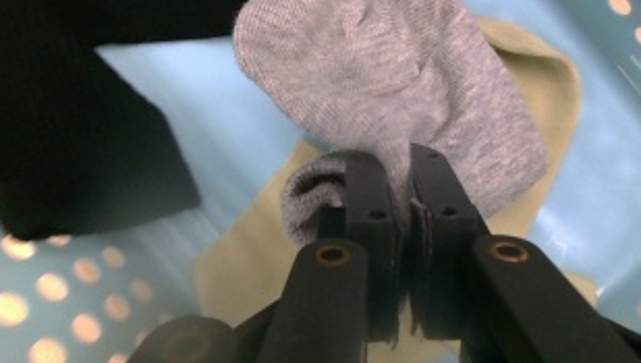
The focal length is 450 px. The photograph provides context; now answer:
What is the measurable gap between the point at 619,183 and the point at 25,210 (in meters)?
0.205

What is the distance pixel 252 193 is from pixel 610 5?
149 millimetres

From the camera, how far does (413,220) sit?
3.36 inches

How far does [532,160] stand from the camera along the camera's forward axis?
0.127 metres

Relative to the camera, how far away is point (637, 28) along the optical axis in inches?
5.72

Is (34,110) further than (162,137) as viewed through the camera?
No

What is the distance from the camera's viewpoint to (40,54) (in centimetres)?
15.9

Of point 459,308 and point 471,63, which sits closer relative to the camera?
point 459,308

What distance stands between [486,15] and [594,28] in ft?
0.135

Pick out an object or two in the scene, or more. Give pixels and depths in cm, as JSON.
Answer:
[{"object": "black garment", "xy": [48, 63], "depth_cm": 15.9}, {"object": "grey sock", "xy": [391, 63], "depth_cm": 11.7}, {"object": "beige sock", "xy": [245, 260], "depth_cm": 18.0}]

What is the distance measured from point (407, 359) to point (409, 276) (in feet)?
0.351

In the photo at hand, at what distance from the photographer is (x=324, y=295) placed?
6.3 cm

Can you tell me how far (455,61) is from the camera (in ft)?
0.374

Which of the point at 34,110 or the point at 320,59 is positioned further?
the point at 34,110

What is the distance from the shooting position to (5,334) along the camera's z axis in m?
0.113

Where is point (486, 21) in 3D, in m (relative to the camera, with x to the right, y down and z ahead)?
(0.063, -0.061, 0.164)

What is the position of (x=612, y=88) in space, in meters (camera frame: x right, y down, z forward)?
(0.115, -0.036, 0.167)

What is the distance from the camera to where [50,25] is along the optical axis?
0.539 ft
